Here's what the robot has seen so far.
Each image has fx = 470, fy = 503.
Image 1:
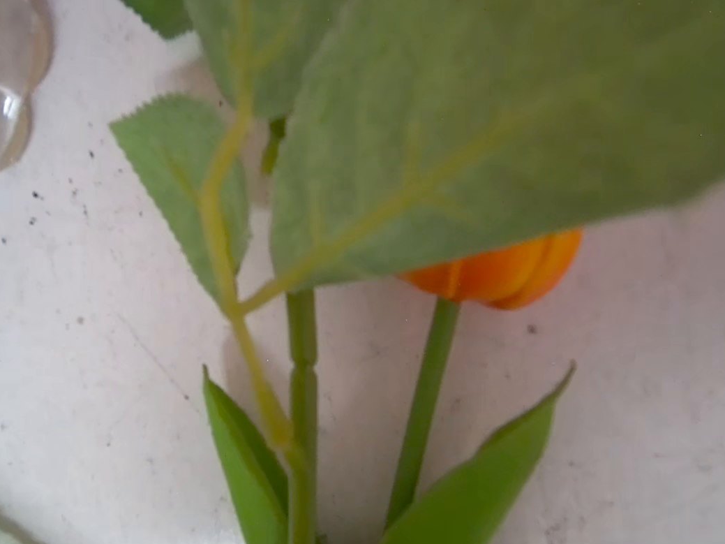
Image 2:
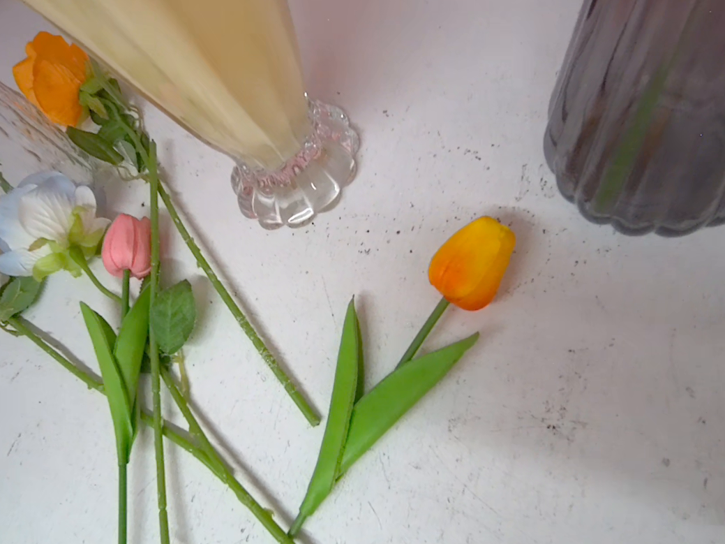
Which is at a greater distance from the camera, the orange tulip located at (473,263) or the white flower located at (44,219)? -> white flower
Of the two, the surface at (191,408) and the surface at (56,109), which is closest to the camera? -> surface at (191,408)
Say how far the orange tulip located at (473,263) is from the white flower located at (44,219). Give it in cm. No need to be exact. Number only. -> 29
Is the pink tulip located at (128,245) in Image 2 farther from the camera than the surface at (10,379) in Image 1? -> yes
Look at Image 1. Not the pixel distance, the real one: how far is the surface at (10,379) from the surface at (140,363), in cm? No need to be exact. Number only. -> 4
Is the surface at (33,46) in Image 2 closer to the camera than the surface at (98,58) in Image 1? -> no
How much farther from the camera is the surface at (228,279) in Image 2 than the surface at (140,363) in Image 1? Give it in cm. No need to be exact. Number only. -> 20
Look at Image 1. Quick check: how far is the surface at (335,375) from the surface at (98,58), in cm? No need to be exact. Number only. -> 9
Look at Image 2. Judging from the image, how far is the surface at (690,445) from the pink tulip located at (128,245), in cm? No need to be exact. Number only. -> 33
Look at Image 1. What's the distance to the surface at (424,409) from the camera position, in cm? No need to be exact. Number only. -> 11
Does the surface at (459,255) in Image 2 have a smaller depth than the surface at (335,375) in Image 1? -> no
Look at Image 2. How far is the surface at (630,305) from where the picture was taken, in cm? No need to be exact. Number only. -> 24
